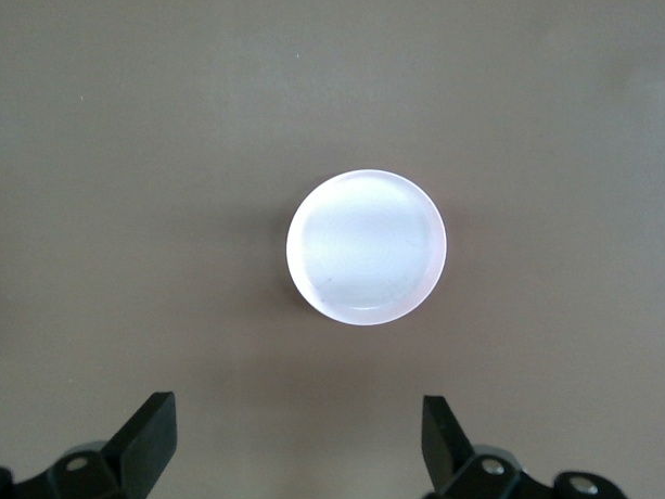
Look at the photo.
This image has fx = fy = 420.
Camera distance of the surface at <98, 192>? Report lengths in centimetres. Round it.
The camera is 48 cm from the surface at <98, 192>.

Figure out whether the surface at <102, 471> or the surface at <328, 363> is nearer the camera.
the surface at <102, 471>

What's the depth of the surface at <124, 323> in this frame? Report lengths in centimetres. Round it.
Looks like 52 cm.

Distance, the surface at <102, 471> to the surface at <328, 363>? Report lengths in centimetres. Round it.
Close to 45 cm.

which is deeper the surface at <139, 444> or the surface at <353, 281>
It would be the surface at <353, 281>.

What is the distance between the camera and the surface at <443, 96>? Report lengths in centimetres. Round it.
Roughly 47 cm.

